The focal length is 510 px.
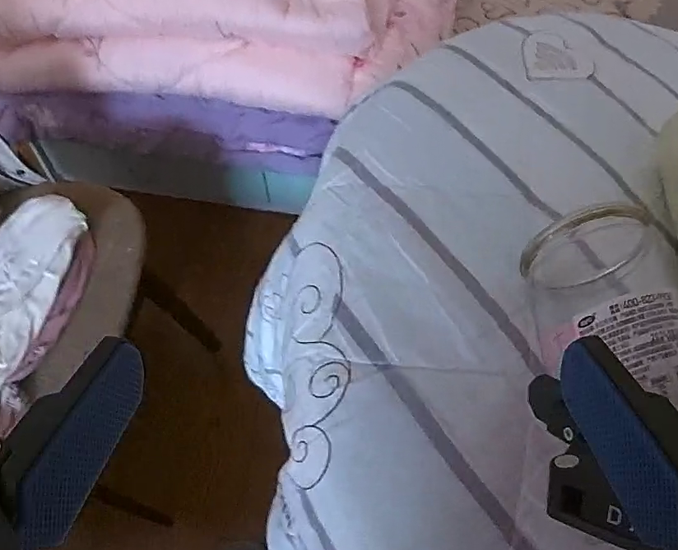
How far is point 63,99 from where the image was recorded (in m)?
0.842

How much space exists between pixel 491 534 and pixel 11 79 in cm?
104.3

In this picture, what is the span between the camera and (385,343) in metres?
0.231

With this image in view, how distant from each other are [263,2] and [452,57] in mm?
463

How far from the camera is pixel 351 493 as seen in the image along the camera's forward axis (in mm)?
200

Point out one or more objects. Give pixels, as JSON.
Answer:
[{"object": "jar", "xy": [615, 296]}]

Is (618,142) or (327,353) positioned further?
(618,142)

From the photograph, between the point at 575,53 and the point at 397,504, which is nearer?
the point at 397,504

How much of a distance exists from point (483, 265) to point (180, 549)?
0.893 meters

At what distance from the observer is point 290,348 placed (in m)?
0.252

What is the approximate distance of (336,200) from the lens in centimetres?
28.0

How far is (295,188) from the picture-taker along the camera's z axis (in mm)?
1013

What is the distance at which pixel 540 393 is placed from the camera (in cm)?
18.2

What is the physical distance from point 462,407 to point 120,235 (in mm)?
516

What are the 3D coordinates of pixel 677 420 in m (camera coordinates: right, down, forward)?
(0.061, 0.029, 0.075)

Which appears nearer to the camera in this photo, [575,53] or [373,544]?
[373,544]

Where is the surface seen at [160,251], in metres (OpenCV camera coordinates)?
(-0.414, -0.047, 1.134)

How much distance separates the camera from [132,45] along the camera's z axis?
735 mm
